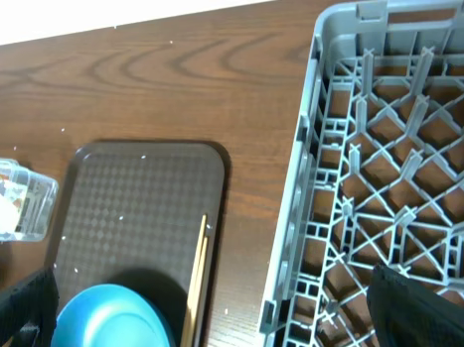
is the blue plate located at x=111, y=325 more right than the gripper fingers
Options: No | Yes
No
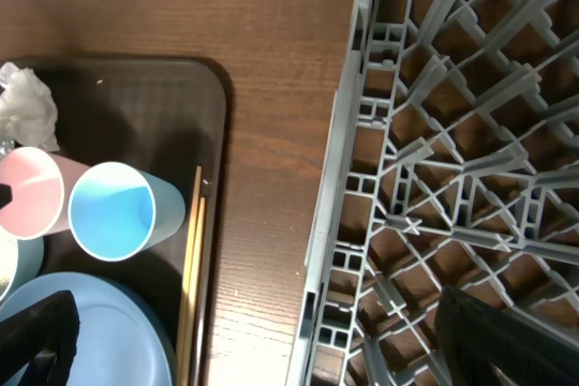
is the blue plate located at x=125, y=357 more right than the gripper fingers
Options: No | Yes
No
